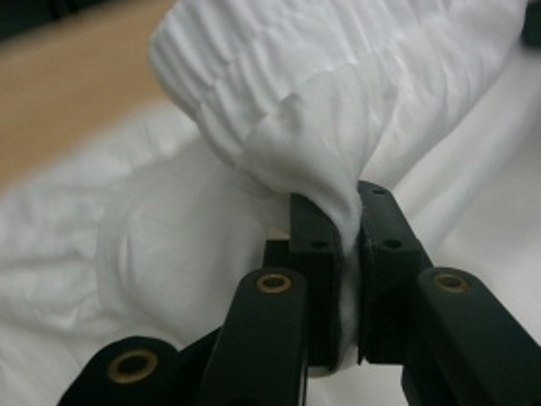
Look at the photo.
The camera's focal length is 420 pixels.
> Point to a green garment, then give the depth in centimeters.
green garment not visible
> which one is more distant the cloth near (314, 97) or the spot at (70, 39)
the spot at (70, 39)
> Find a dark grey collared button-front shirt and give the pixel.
can't see any dark grey collared button-front shirt
